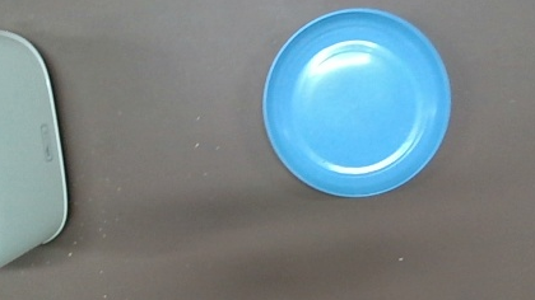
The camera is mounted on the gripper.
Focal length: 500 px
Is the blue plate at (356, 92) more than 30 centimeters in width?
No

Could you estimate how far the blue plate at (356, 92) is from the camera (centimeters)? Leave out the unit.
53.7

